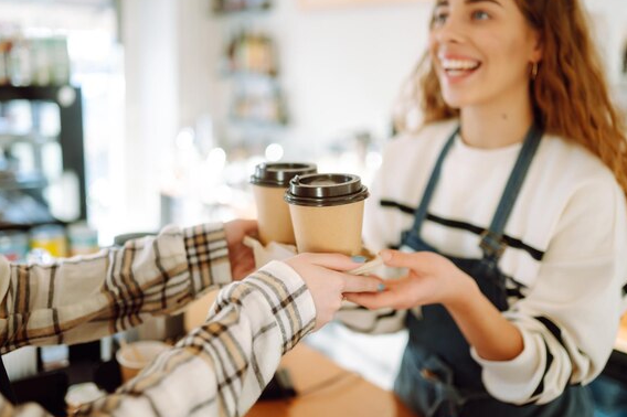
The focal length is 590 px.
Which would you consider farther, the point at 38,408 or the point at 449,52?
the point at 449,52

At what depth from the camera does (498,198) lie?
1.30 m

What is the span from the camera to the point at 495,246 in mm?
1238

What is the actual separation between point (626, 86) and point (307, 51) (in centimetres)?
201

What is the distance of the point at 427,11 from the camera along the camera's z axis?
2866 mm

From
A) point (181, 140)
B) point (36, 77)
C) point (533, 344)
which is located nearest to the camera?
point (533, 344)

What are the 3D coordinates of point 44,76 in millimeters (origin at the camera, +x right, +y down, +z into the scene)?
(-1517, -744, 3333)

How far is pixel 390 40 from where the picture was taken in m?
3.10

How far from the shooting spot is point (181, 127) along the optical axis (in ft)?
14.7

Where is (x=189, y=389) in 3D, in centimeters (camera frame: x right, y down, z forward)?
(-14, 21, 67)

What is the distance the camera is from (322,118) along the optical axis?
358 cm

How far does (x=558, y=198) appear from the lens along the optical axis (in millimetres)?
1176

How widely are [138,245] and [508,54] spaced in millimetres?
867

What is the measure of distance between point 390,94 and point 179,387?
8.76ft

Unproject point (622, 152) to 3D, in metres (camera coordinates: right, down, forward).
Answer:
(0.68, -0.12, 1.28)

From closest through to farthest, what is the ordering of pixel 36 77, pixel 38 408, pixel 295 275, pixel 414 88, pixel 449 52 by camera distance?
pixel 38 408
pixel 295 275
pixel 449 52
pixel 414 88
pixel 36 77

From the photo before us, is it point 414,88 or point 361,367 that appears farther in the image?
point 361,367

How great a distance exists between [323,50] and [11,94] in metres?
1.76

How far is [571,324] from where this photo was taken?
3.65ft

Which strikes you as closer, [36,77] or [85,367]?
[85,367]

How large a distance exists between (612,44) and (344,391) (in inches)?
66.3

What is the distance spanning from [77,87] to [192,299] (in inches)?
105

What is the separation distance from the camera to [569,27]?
127cm
